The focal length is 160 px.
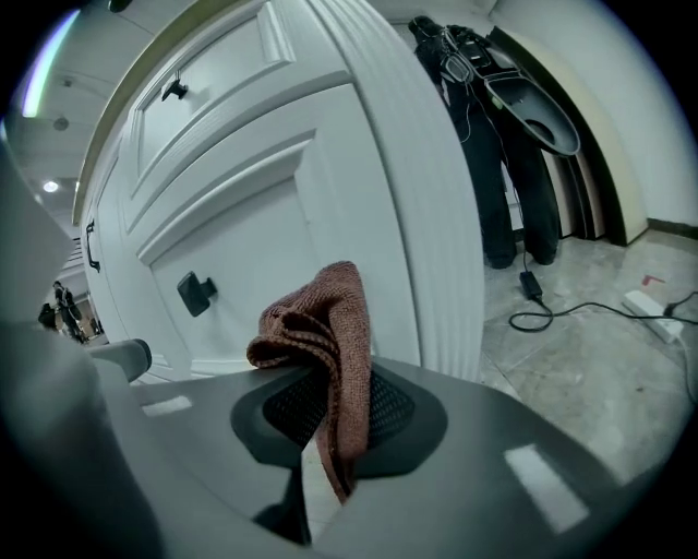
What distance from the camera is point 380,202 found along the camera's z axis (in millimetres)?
85

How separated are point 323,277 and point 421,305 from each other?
6.4 cm

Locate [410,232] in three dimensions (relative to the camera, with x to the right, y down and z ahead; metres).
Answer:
(0.035, -0.024, 0.088)

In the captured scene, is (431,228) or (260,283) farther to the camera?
(260,283)

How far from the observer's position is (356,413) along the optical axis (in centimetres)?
6.9

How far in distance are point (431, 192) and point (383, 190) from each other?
2.8cm

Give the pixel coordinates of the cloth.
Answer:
(322,328)

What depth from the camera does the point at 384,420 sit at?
6.4 cm

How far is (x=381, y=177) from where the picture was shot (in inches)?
3.18

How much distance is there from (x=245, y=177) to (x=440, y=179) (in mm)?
115

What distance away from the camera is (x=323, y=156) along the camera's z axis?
0.262ft

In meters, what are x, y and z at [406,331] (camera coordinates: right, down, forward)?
(0.039, 0.038, 0.104)

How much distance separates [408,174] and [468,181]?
0.038 metres

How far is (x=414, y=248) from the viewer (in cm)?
9.0

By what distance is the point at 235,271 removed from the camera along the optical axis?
10.6 centimetres

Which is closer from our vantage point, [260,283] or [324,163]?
[324,163]

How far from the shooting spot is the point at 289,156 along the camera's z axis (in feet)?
0.262
